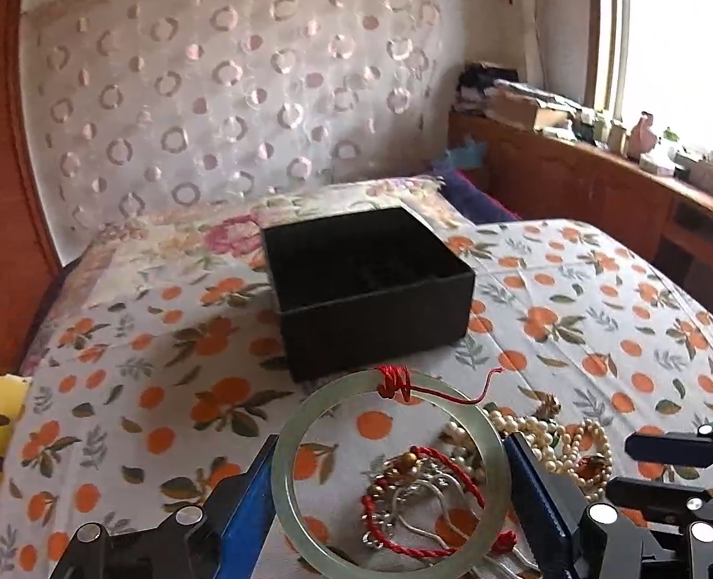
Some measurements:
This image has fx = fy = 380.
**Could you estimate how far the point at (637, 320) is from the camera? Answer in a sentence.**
The camera is separated from the point at (637, 320) by 274 millimeters.

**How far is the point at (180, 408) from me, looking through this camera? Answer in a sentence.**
In camera coordinates, the point at (180, 408) has a depth of 221 millimeters.

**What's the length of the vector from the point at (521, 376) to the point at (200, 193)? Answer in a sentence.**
Measured point to point, the point at (521, 376) and the point at (200, 193) are 2078 millimeters apart.

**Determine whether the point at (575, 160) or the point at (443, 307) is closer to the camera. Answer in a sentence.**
Looking at the point at (575, 160) and the point at (443, 307), what sits nearer the lens is the point at (443, 307).

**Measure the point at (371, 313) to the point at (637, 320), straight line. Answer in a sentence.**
The distance separating the point at (371, 313) and the point at (637, 320) is roughly 253 millimeters.

